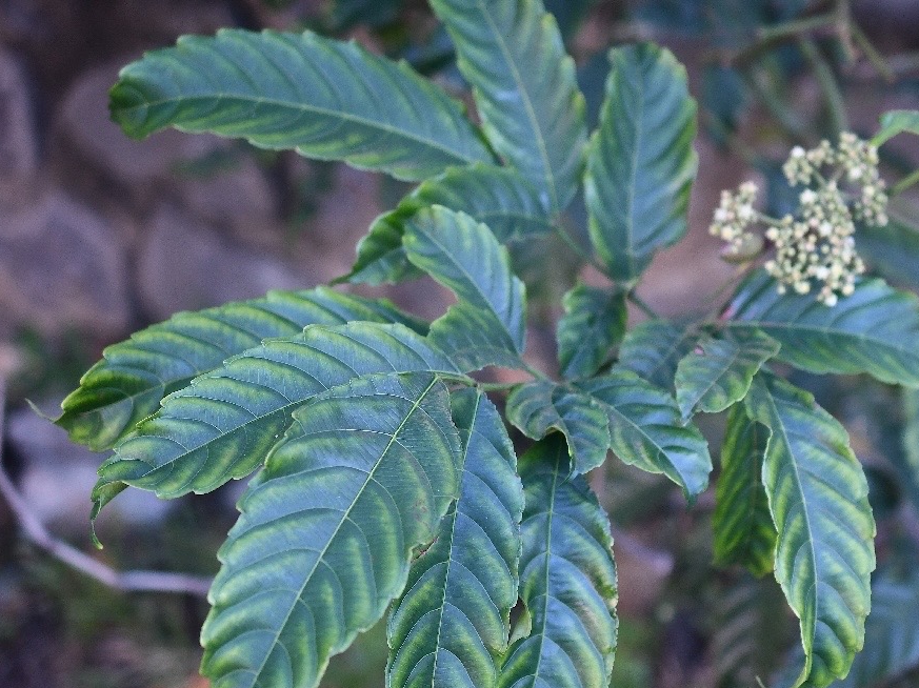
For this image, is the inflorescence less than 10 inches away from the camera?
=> no
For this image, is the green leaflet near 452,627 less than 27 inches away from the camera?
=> yes
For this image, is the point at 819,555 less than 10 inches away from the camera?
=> no
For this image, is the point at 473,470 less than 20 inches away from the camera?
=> yes
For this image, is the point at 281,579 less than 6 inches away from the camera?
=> no
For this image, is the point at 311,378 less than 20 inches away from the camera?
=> yes
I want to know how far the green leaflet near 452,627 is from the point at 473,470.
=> 1.7 inches
